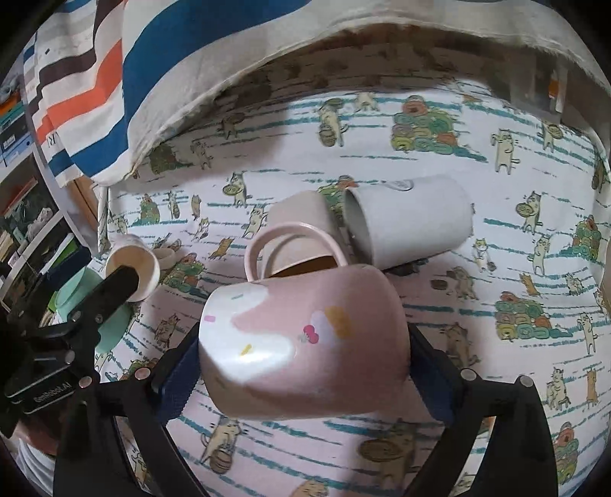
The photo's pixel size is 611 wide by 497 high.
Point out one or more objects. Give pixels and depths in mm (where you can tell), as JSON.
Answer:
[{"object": "beige cup", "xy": [301, 218]}, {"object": "white cup", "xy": [408, 225], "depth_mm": 171}, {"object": "pink mug", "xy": [301, 340], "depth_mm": 83}, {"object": "cat-print cloth", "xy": [477, 344], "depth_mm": 145}]

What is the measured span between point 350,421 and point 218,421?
0.332ft

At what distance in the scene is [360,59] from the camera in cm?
26.2

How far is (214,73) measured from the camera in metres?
0.143

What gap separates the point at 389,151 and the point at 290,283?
0.198m

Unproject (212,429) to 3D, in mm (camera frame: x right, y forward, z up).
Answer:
(-73, 137, -134)

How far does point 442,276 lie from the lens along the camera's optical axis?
0.198 meters

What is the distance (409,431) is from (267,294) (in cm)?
13.3

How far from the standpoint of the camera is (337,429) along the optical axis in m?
0.127

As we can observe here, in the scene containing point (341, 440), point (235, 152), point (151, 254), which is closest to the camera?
point (341, 440)

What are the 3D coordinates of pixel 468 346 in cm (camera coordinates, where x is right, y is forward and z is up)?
(13.1, 14.6, -7.1)

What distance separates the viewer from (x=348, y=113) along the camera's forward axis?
21.0 cm

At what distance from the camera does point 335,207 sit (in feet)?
0.911

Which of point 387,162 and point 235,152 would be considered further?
point 235,152

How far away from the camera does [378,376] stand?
0.080m

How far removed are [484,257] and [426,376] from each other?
21.6 centimetres

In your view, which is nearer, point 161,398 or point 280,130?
point 161,398

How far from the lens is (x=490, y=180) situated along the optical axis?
0.624 ft
